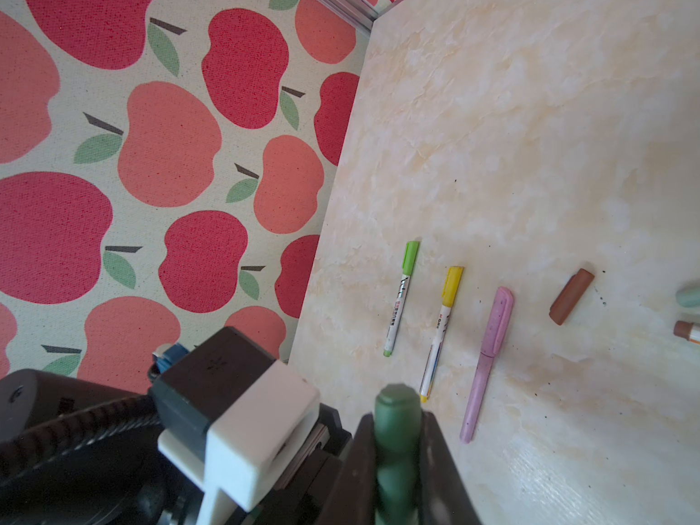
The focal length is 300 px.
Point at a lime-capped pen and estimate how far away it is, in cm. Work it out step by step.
Location: (401, 298)
Endpoints: (387, 356), (414, 240)
Size in pixels = sqrt((414 - 387)^2 + (356 - 240)^2) = 119 px
True size: about 14.1 cm
Depth = focal length * true size / size in pixels = 300 * 14.1 / 119 = 35.5 cm
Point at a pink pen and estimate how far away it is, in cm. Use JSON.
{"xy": [486, 364], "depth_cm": 27.2}
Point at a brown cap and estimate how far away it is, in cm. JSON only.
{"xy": [571, 295], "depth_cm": 22.6}
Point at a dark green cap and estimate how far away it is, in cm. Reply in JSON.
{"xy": [396, 451], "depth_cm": 7.6}
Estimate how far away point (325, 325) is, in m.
0.542
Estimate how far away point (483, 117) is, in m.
0.335
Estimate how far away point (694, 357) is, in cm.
17.8
